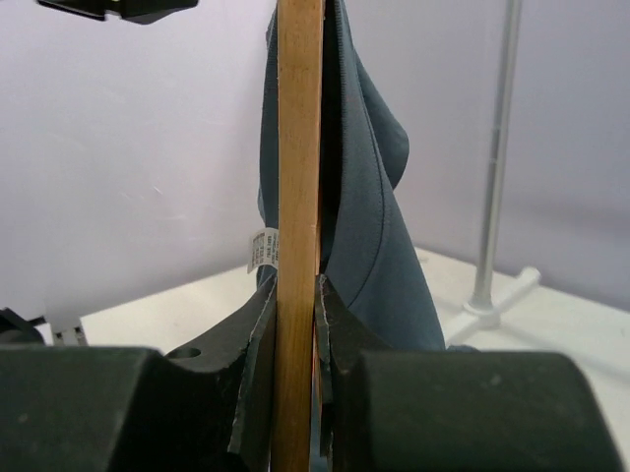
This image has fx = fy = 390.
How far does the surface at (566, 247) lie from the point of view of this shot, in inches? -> 26.3 inches.
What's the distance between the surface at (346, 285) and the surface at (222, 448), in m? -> 0.110 meters.
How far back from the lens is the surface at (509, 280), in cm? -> 73.1 centimeters.
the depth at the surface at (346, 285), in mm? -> 170 millimeters.
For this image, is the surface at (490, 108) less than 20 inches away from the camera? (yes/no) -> No.
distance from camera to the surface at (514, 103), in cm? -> 67.9 centimeters.
